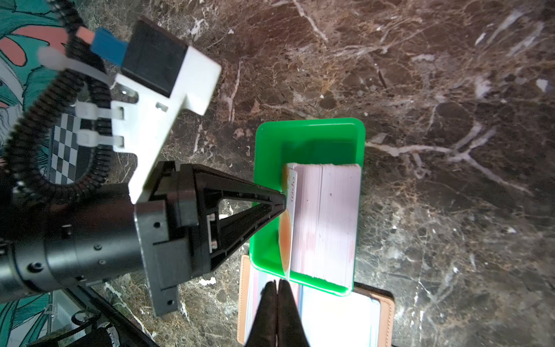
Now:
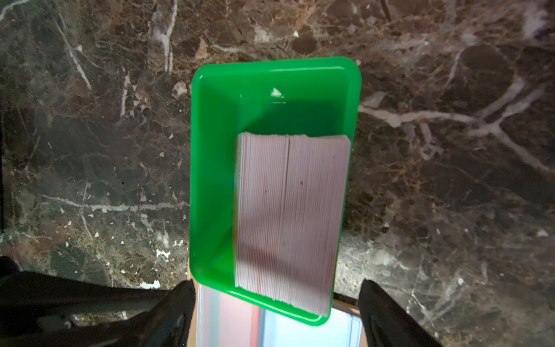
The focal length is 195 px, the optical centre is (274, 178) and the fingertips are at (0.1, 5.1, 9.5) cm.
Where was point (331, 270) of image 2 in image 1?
[353, 254]
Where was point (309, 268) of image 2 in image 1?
[337, 252]
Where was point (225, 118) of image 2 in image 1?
[277, 153]
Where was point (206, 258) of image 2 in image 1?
[260, 252]
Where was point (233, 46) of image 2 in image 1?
[277, 104]
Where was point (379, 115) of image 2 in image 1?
[383, 148]
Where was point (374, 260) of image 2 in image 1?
[387, 255]
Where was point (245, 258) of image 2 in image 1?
[293, 247]
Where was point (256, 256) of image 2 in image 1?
[301, 246]
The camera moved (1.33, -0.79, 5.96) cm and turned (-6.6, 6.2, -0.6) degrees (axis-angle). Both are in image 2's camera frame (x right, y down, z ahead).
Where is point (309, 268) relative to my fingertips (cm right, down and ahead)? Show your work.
In image 1: (337, 252)
Lens distortion: small
Without the rotation = (337, 252) rotated by (6.6, -6.2, 0.6) degrees = (312, 226)
Shift in y = 226 − 268 = -42 px
Pixels from centre = 226 − 178 = 48 px
Depth = (focal length × move down − pixels from centre × move ahead) / shift = (195 × (-0.79) − 48 × 5.96) / (-42) = (-154.05 − 286.08) / (-42) = -440.13 / (-42) = 10.5 cm
Right of the camera ≈ 1.9 cm
Down from the camera ≈ 4.5 cm
From the fingertips = (right, down, depth) − fingertips = (1.9, 4.5, 10.5) − (0.1, 5.1, 9.5) = (1.8, -0.6, 1.0) cm
Would closing now pinch that exact spot? maybe
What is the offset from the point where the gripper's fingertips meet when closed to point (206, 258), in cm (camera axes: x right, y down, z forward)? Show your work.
In image 1: (260, 252)
Lens distortion: small
Without the rotation = (260, 252) rotated by (6.6, -6.2, 0.6) degrees = (239, 228)
Shift in x = 239 − 206 = 33 px
Pixels from centre = 239 − 274 = -35 px
Depth = (focal length × move right − pixels from centre × move ahead) / shift = (195 × 1.33 − (-35) × 5.96) / 33 = (259.35 − (-208.6)) / 33 = 467.95 / 33 = 14.2 cm
Right of the camera ≈ -5.0 cm
Down from the camera ≈ 5.5 cm
From the fingertips = (right, down, depth) − fingertips = (-5.0, 5.5, 14.2) − (0.1, 5.1, 9.5) = (-5.1, 0.4, 4.7) cm
Would closing now pinch that exact spot? no
